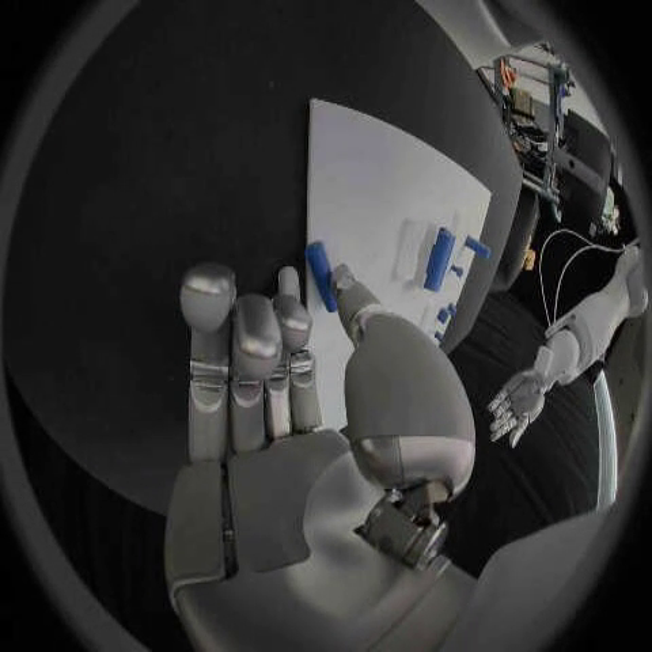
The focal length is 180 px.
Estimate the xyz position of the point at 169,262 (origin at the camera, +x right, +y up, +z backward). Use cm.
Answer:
(-9.9, 3.3, -9.3)

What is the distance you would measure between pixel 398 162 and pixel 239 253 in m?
0.143

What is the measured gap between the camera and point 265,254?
12.3 cm

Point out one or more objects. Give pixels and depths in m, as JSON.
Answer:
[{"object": "blue peg", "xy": [319, 277], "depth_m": 0.134}]

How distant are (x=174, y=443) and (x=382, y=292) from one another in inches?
11.68

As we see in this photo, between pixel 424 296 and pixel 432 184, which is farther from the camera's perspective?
pixel 424 296

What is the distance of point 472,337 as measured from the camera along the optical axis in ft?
4.196

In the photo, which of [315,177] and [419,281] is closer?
[315,177]

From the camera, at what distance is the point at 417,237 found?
17.8 centimetres

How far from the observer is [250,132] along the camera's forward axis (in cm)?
7.9

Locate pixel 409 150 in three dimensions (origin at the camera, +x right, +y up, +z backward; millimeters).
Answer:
(80, 126, -124)

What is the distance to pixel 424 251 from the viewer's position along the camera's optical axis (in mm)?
198

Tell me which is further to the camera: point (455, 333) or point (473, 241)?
point (455, 333)

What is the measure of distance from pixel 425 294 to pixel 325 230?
198mm

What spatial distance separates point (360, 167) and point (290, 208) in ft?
0.195

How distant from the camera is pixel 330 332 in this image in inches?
7.32

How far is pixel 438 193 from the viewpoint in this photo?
16.2 cm

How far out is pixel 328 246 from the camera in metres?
0.137
